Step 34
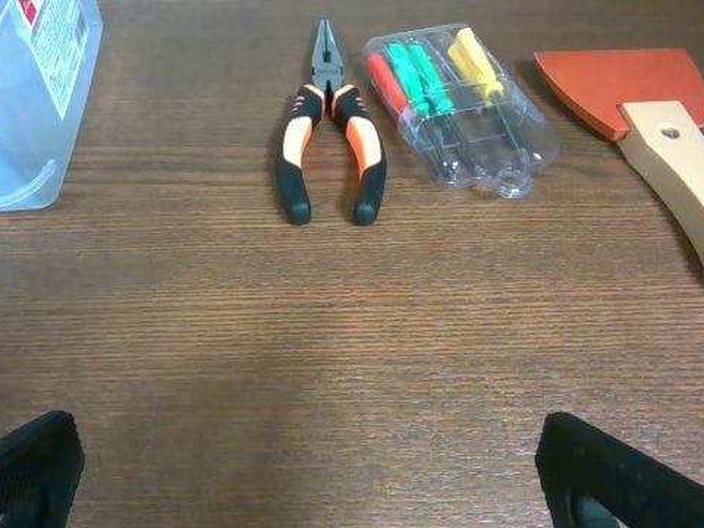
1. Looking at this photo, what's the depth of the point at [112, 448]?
172 mm
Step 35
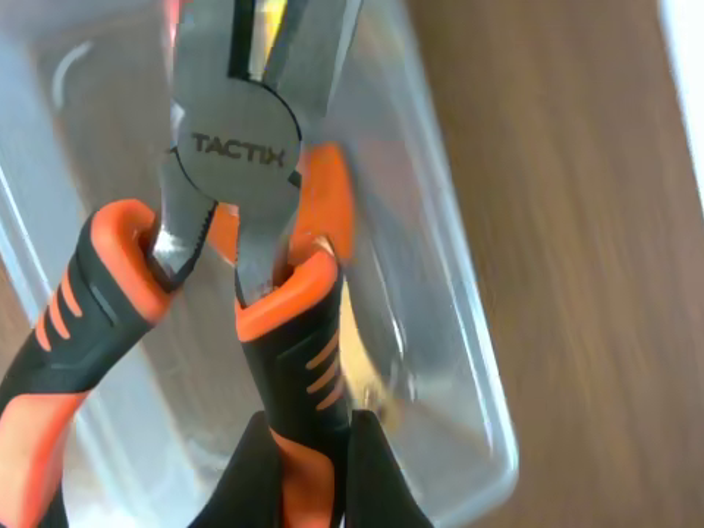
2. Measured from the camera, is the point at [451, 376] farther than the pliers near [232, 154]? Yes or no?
yes
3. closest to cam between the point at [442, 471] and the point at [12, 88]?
the point at [12, 88]
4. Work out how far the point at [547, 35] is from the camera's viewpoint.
350 mm
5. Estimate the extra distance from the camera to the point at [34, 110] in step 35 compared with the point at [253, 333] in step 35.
179 mm
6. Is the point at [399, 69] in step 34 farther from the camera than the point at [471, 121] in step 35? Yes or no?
no
